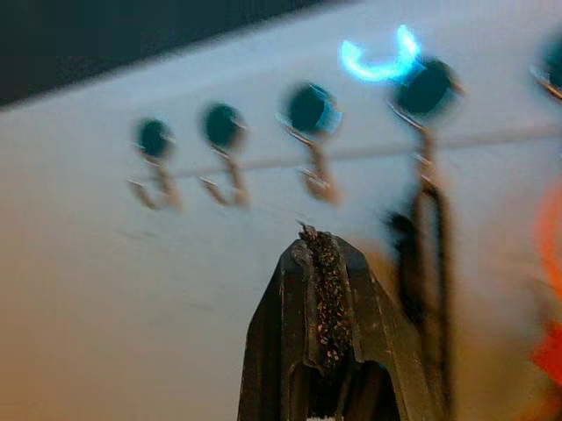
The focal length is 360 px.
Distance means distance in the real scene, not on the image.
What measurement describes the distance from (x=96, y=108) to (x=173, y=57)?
0.064 metres

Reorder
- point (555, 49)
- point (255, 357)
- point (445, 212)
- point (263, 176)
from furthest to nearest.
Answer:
point (263, 176) > point (445, 212) > point (555, 49) > point (255, 357)

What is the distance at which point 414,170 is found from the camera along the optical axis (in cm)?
12.7

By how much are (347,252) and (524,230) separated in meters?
0.064

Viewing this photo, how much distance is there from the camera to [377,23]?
122 mm

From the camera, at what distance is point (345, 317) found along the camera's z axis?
76mm

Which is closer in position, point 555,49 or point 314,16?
point 555,49

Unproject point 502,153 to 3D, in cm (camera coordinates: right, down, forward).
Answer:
(7.2, -1.8, 11.3)

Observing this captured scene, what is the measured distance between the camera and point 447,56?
113 millimetres

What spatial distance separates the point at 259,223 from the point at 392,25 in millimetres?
93

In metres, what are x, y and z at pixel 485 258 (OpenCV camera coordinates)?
(0.070, 0.017, 0.119)

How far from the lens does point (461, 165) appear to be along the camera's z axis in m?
0.120

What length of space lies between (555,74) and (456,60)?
0.027 metres

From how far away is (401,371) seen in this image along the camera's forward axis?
68mm

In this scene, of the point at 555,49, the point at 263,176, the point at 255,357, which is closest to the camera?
the point at 255,357

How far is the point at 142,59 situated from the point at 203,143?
0.056 meters

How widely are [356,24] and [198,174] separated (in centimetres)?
9.6

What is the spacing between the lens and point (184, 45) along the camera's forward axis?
16.3 centimetres

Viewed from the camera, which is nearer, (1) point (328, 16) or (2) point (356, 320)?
(2) point (356, 320)

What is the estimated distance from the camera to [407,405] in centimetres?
6.3

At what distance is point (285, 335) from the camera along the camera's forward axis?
72mm

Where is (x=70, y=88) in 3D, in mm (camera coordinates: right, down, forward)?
(-122, -70, 207)

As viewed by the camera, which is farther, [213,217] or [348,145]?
[213,217]
